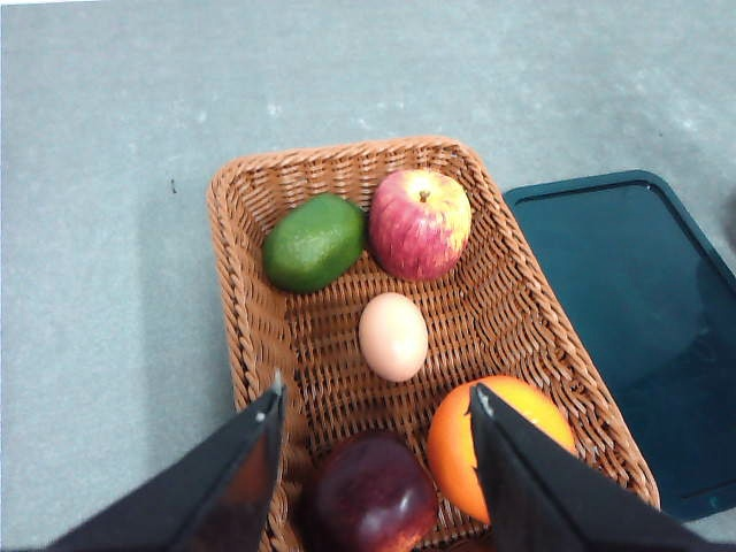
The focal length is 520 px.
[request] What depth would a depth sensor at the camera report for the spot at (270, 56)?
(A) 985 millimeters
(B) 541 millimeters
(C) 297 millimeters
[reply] B
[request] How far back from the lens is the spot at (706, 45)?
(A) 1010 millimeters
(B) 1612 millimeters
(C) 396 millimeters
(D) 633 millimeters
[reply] D
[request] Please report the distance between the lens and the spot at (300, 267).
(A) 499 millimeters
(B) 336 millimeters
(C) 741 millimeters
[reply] B
